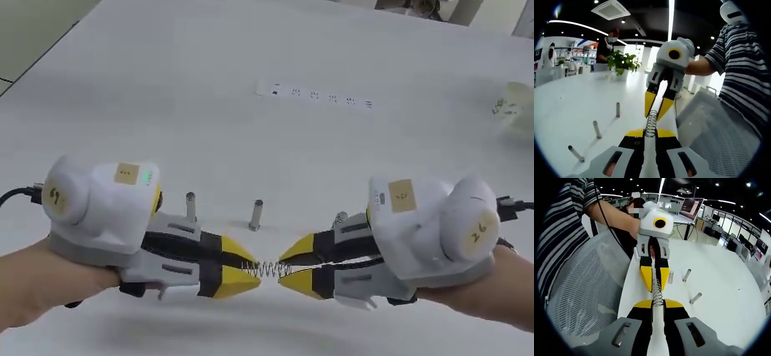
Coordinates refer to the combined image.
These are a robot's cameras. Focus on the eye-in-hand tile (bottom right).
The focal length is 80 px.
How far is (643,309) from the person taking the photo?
80 millimetres

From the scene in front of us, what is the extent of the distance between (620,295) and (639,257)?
0.580 feet

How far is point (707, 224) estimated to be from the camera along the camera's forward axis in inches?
133.43

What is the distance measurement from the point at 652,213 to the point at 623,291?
23.5 cm

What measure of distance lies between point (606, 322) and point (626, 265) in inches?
9.49

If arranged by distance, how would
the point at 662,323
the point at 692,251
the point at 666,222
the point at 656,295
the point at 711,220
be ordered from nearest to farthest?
the point at 656,295 → the point at 666,222 → the point at 662,323 → the point at 692,251 → the point at 711,220

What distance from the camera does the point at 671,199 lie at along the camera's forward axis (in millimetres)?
3442

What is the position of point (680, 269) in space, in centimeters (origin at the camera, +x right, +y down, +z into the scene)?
(10.6, 1.7, 33.0)

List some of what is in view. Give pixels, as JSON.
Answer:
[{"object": "mesh chair", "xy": [582, 300]}]

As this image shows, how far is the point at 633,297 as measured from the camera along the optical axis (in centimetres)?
22.1

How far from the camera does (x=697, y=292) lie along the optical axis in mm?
247

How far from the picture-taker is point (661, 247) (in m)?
0.180

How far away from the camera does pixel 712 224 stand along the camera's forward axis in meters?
3.219

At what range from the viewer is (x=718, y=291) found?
244 millimetres

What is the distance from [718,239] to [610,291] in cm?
532.5

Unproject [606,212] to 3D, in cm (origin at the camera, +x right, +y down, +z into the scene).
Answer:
(-17.7, -19.1, 19.0)

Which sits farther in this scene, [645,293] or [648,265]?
[645,293]

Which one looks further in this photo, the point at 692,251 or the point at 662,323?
the point at 692,251
